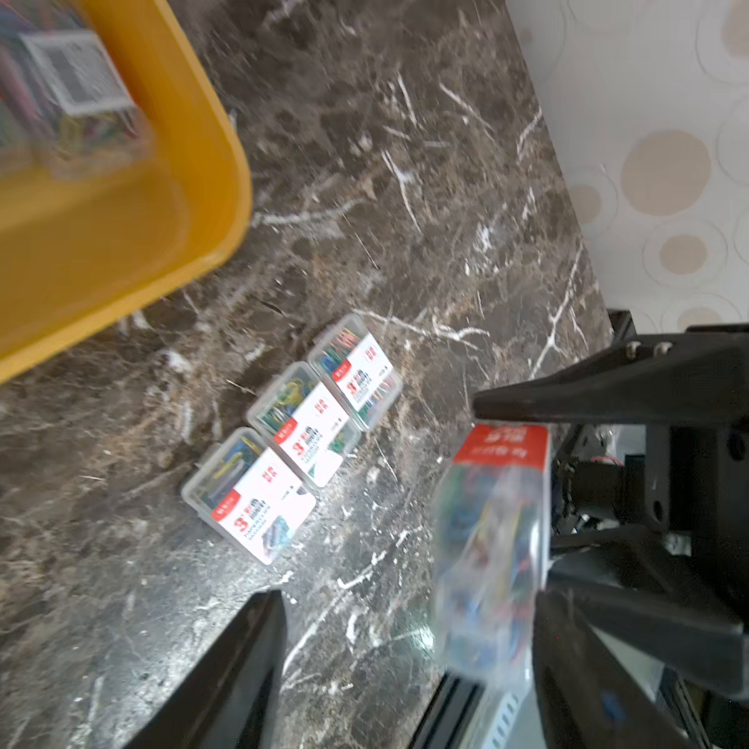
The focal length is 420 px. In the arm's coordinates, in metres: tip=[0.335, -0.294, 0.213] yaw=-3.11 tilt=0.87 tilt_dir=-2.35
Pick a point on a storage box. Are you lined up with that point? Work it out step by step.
Storage box: at (37, 260)
Spot straight below the gripper: (190, 495)
Error right in the image ≈ -0.070 m
Error up in the image ≈ 0.112 m
Image right, in the arm's axes = (cos(yaw), sin(yaw)) = (cos(-3.11), sin(-3.11)) = (-1.000, -0.032)
Image up, in the arm's axes = (-sin(yaw), cos(yaw)) = (0.032, -1.000)
Move = error right · image right + error up · image up = -0.070 · (-1.000, -0.032) + 0.112 · (0.032, -1.000) = (0.074, -0.110) m
Target = tip + move = (0.335, -0.294) + (0.074, -0.110) = (0.409, -0.404) m
Length of the move = √(0.074² + (-0.110)²) = 0.133 m
Lined up (within 0.02 m)? 0.133 ≥ 0.02, so no
